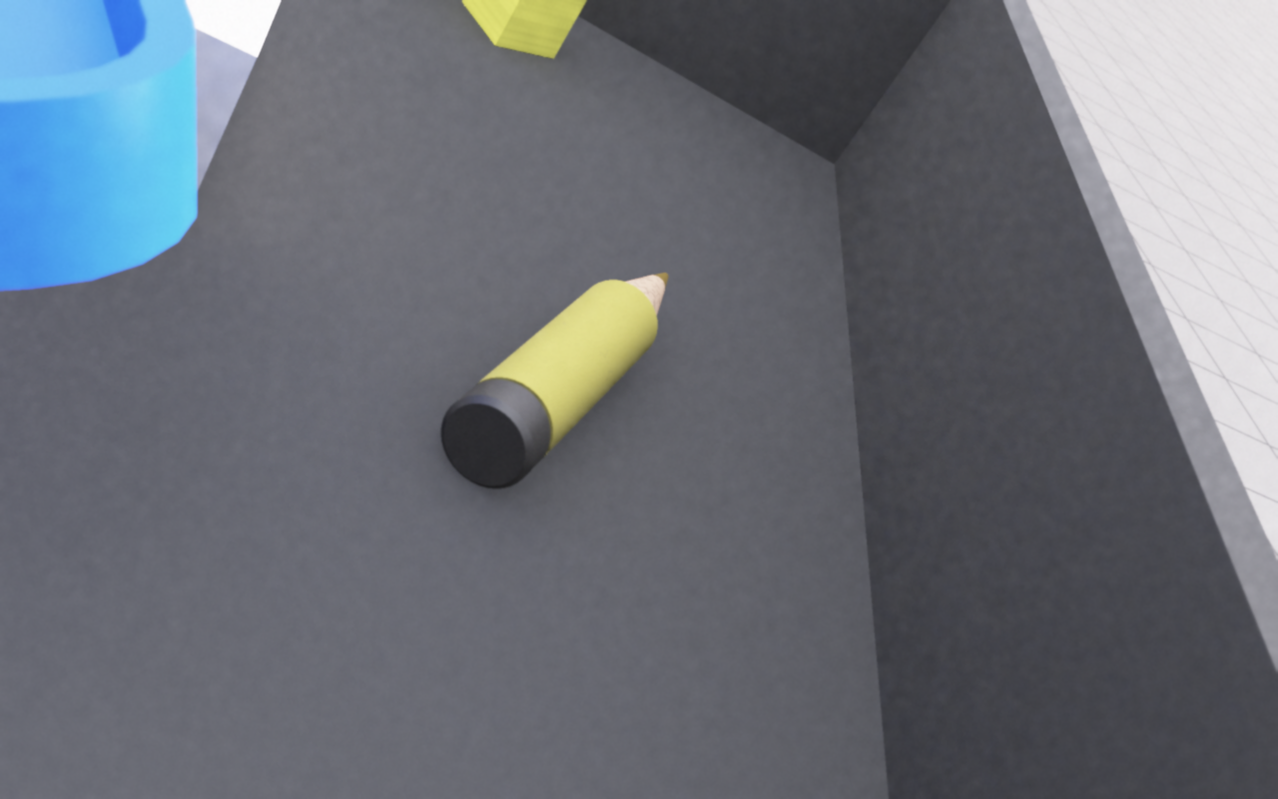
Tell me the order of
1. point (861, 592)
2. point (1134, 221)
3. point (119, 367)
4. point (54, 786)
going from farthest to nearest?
point (1134, 221)
point (861, 592)
point (119, 367)
point (54, 786)

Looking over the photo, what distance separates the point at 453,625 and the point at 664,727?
3.5cm

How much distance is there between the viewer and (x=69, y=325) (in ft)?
0.72

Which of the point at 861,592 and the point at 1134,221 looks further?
the point at 1134,221

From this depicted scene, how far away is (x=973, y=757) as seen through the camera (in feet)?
0.72

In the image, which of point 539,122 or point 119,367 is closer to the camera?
point 119,367

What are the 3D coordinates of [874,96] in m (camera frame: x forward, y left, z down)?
(0.429, -0.067, -0.086)

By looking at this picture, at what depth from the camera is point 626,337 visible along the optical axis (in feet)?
0.89

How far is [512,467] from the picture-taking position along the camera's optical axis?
236 mm

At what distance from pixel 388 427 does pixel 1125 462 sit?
11.3cm

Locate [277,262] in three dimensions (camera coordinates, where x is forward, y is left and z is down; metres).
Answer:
(0.259, 0.062, -0.024)

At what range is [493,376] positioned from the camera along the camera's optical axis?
24.2 centimetres

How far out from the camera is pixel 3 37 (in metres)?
0.17

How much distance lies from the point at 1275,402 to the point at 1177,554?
0.33 meters

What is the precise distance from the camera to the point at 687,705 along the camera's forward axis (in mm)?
228

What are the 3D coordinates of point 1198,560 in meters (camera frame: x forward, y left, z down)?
(0.193, -0.072, 0.021)

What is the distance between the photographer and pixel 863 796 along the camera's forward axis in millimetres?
233

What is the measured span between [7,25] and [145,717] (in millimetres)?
83

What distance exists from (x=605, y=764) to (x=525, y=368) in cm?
6.7

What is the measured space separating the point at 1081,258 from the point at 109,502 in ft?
0.55

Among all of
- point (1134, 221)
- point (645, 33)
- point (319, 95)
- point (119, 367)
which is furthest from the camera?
point (1134, 221)

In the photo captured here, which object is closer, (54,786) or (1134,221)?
(54,786)

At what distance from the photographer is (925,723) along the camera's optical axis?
237mm
